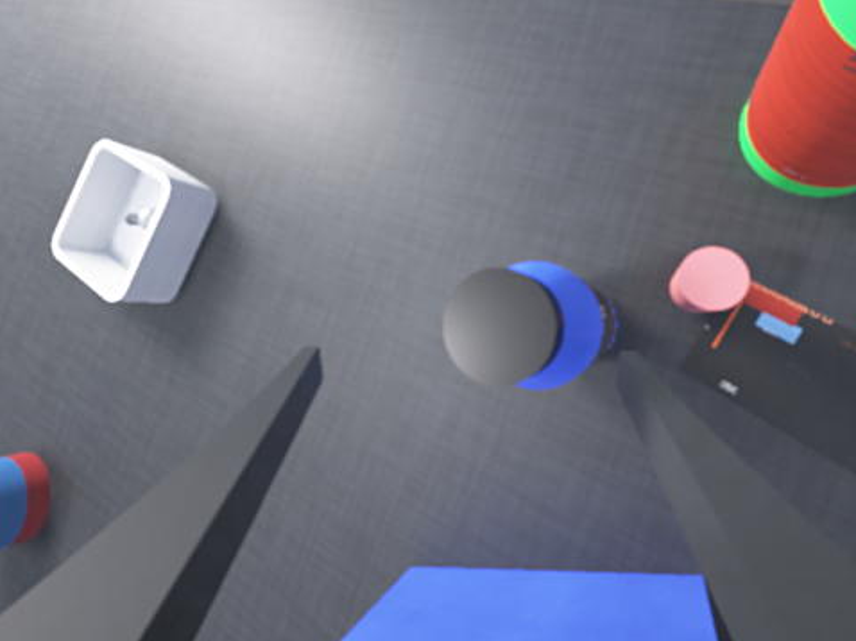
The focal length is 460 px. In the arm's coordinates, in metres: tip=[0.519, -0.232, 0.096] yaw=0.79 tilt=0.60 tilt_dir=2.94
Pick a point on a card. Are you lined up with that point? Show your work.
Card: pixel (815, 380)
Going straight down, the gripper lands at: (484, 360)
Error right in the image: about 0.119 m
Error up in the image: about -0.012 m
Image right, in the arm's axes = (cos(yaw), sin(yaw)) = (cos(0.79), sin(0.79)) = (0.704, 0.710)
Image up, in the arm's axes = (-sin(yaw), cos(yaw)) = (-0.710, 0.704)
Move = error right * image right + error up * image up = 0.119 * (0.704, 0.710) + (-0.012) * (-0.710, 0.704) = (0.092, 0.076) m
Goal = tip + move = (0.519, -0.232) + (0.092, 0.076) = (0.611, -0.156) m
Length of the move = sqrt(0.092^2 + 0.076^2) = 0.119 m
Lined up (within 0.02 m)? 0.119 >= 0.02, so no
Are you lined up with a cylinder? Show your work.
Cylinder: pixel (710, 280)
Going straight down, the gripper lands at: (484, 360)
Error right in the image: about 0.072 m
Error up in the image: about 0.028 m
Image right, in the arm's axes = (cos(yaw), sin(yaw)) = (cos(0.79), sin(0.79)) = (0.704, 0.710)
Image up, in the arm's axes = (-sin(yaw), cos(yaw)) = (-0.710, 0.704)
Move = error right * image right + error up * image up = 0.072 * (0.704, 0.710) + 0.028 * (-0.710, 0.704) = (0.031, 0.071) m
Goal = tip + move = (0.519, -0.232) + (0.031, 0.071) = (0.550, -0.161) m
Length of the move = sqrt(0.031^2 + 0.071^2) = 0.077 m
Lined up (within 0.02 m)? 0.077 >= 0.02, so no
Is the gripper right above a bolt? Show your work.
Bolt: pixel (140, 219)
Going straight down, the gripper lands at: (484, 360)
Error right in the image: about -0.300 m
Error up in the image: about 0.084 m
Image right, in the arm's axes = (cos(yaw), sin(yaw)) = (cos(0.79), sin(0.79)) = (0.704, 0.710)
Image up, in the arm's axes = (-sin(yaw), cos(yaw)) = (-0.710, 0.704)
Move = error right * image right + error up * image up = -0.300 * (0.704, 0.710) + 0.084 * (-0.710, 0.704) = (-0.271, -0.154) m
Goal = tip + move = (0.519, -0.232) + (-0.271, -0.154) = (0.248, -0.386) m
Length of the move = sqrt((-0.271)^2 + (-0.154)^2) = 0.312 m
Lined up (within 0.02 m)? 0.312 >= 0.02, so no
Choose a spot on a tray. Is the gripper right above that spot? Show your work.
Tray: pixel (115, 244)
Going straight down, the gripper lands at: (484, 360)
Error right in the image: about -0.356 m
Error up in the image: about 0.071 m
Image right, in the arm's axes = (cos(yaw), sin(yaw)) = (cos(0.79), sin(0.79)) = (0.704, 0.710)
Image up, in the arm's axes = (-sin(yaw), cos(yaw)) = (-0.710, 0.704)
Move = error right * image right + error up * image up = -0.356 * (0.704, 0.710) + 0.071 * (-0.710, 0.704) = (-0.301, -0.203) m
Goal = tip + move = (0.519, -0.232) + (-0.301, -0.203) = (0.218, -0.435) m
Length of the move = sqrt((-0.301)^2 + (-0.203)^2) = 0.363 m
Lined up (within 0.02 m)? 0.363 >= 0.02, so no
